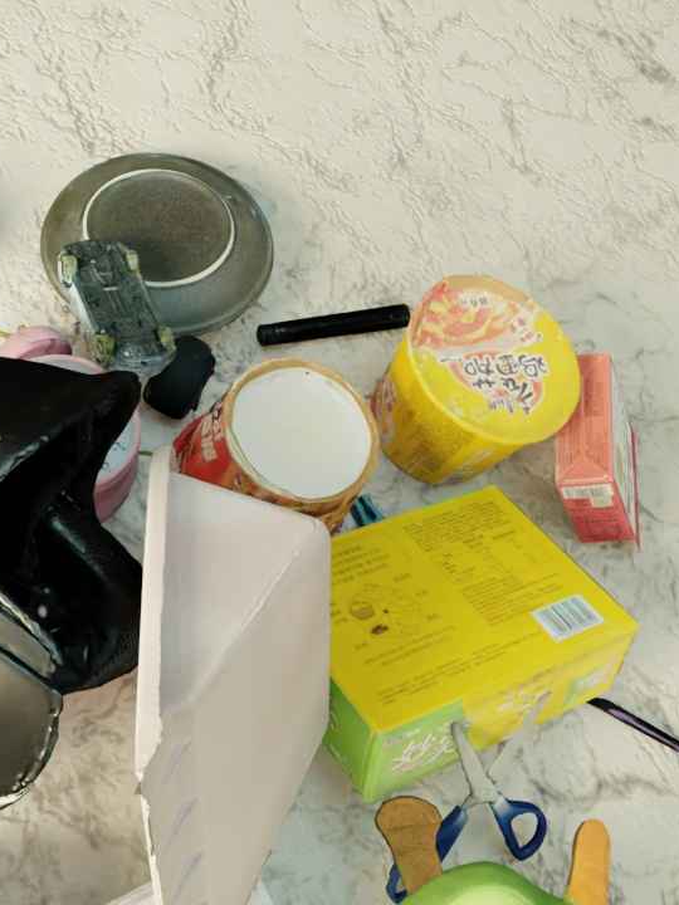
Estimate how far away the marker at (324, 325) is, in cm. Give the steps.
Edge pixels: (256, 337), (410, 314)
Real size across the view ≈ 12.4 cm
Size in the image = √((410 - 256)² + (337 - 314)²) = 156 px
Focal length ≈ 1150 px
Distance = focal length · real size / size in the image = 1150 · 12.4 / 156 = 91.4 cm
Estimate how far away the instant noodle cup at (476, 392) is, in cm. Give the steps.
Edge pixels: (372, 395), (580, 395)
Real size across the view ≈ 15.7 cm
Size in the image = 580 - 372 = 208 px
Distance = focal length · real size / size in the image = 1150 · 15.7 / 208 = 86.8 cm
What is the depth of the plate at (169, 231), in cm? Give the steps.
Edge pixels: (40, 244), (273, 244)
Real size across the view ≈ 17.7 cm
Size in the image = 273 - 40 = 233 px
Distance = focal length · real size / size in the image = 1150 · 17.7 / 233 = 87.4 cm
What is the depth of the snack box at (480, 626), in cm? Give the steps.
Edge pixels: (324, 744), (619, 603)
Real size across the view ≈ 21.6 cm
Size in the image = √((619 - 324)² + (744 - 603)²) = 327 px
Distance = focal length · real size / size in the image = 1150 · 21.6 / 327 = 76.0 cm
